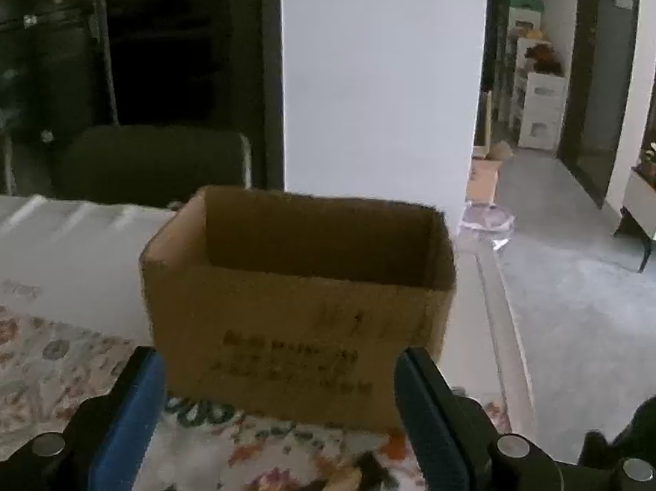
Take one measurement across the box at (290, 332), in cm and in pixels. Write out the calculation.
Real size ≈ 20.3 cm
Edges: (281, 417), (306, 196)
Size in the image = sqrt((306 - 281)^2 + (417 - 196)^2) = 222 px
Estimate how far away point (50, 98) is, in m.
1.694
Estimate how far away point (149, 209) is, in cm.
73.9
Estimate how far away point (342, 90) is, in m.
1.327
